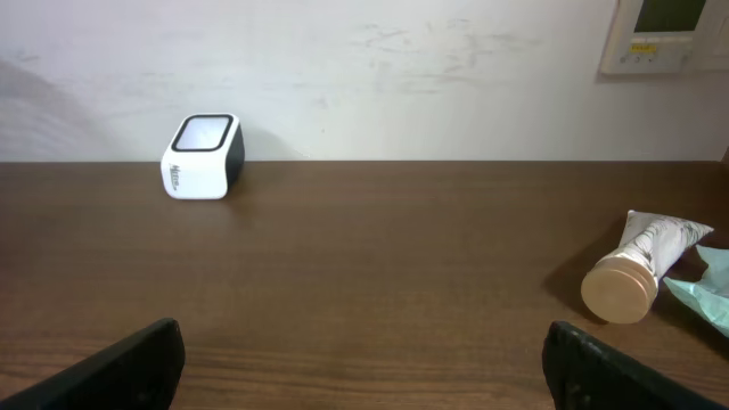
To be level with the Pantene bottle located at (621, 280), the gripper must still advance 16.7cm.
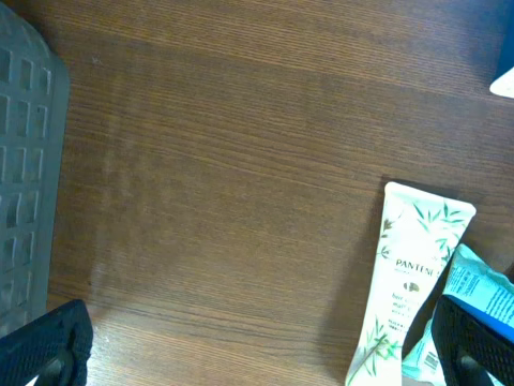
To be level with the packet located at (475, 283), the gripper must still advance 15.5cm.
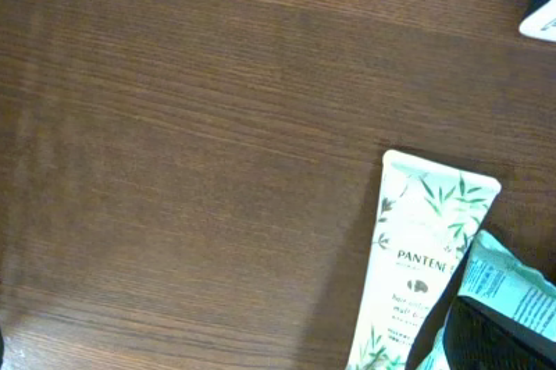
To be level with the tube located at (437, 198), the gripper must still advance 18.5cm.
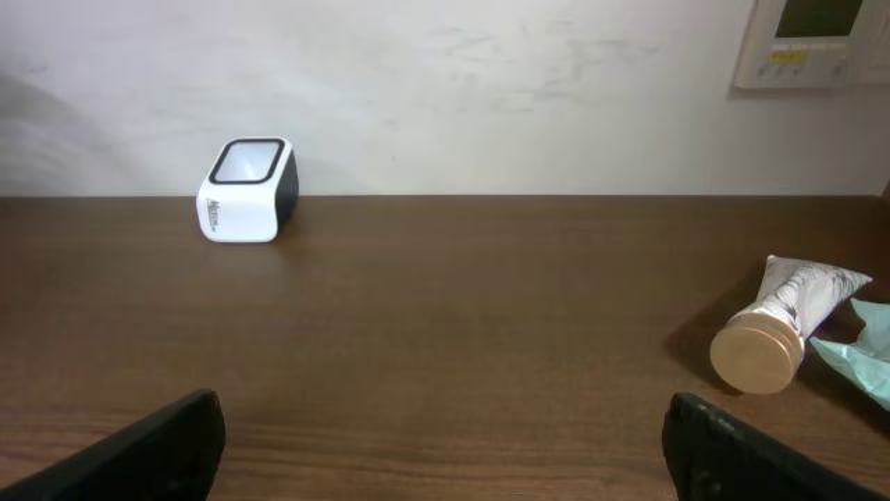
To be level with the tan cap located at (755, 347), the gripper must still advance 16.7cm.
